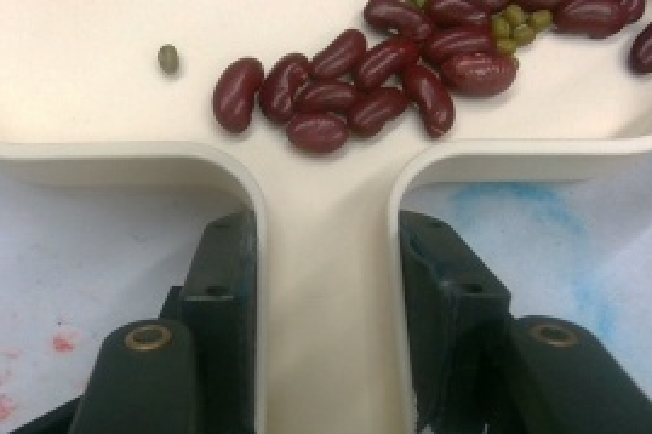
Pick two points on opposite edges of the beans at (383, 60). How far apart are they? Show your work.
Real span ~ 1.4 cm
Edge pixels: (356, 79), (413, 42)
Span in the image = sqrt((413 - 356)**2 + (79 - 42)**2) = 68 px
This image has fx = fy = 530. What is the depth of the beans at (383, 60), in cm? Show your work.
Depth = focal length * real span / span in the image = 530 * 1.4 / 68 = 10.9 cm
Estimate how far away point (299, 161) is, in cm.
11.0
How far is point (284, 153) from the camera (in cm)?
11.0
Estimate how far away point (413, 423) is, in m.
0.094
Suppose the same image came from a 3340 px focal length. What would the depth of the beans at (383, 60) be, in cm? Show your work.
Depth = focal length * real span / span in the image = 3340 * 1.4 / 68 = 68.8 cm
